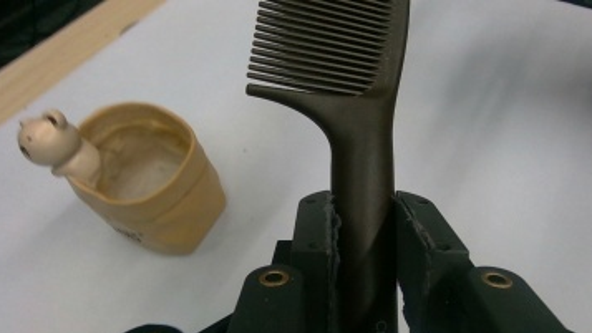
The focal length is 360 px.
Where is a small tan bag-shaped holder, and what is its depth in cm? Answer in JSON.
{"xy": [156, 194], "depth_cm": 18.7}
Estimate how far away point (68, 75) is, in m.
0.34
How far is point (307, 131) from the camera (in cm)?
30.7
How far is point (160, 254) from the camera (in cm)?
24.9
